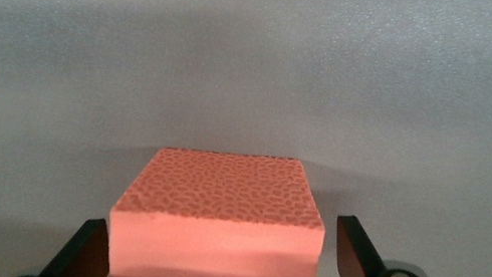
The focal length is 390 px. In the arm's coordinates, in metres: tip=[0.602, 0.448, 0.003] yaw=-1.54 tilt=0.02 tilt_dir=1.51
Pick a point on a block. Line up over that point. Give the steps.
Block: pixel (218, 232)
Where the gripper would land: (222, 224)
Offset right in the image ≈ 0.003 m
Offset up in the image ≈ 0.025 m, ignoring height (the point only appears below the landing spot because of the viewpoint)
Image right, in the arm's axes = (cos(yaw), sin(yaw)) = (cos(-1.54), sin(-1.54)) = (0.031, -1.000)
Image up, in the arm's axes = (-sin(yaw), cos(yaw)) = (1.000, 0.031)
Move = offset right × image right + offset up × image up = 0.003 × (0.031, -1.000) + 0.025 × (1.000, 0.031) = (0.025, -0.002) m
Target = tip + move = (0.602, 0.448) + (0.025, -0.002) = (0.627, 0.446) m
Distance to move = √(0.025² + (-0.002)²) = 0.025 m
Lined up before moving (within 0.02 m)? 0.025 ≥ 0.02, so no
